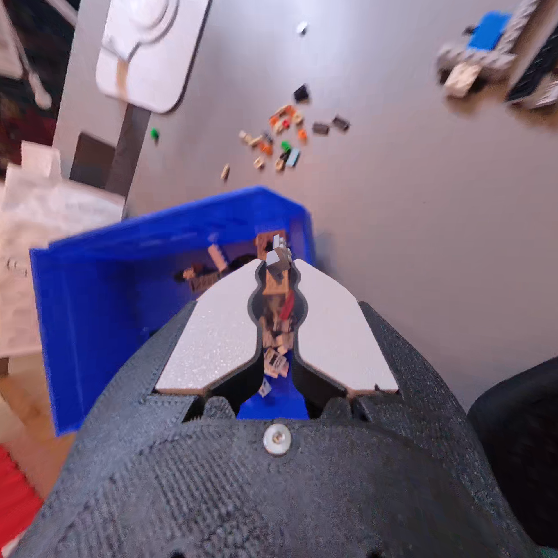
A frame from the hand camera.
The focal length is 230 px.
Relative to the spot at (487, 289), the spot at (95, 291) is further back by 4.2 inches.
The distance from the camera to the spot at (554, 23) is 6.7 inches.
Between the spot at (148, 129) and the spot at (29, 373), the one lying at greater depth is the spot at (29, 373).
The camera's distance to the spot at (376, 377) comes out to 2.6 inches.
The spot at (327, 336) is at a depth of 3.1 inches.
The direct distance between the spot at (29, 373) and the spot at (554, 23) works out to 32.9 inches.
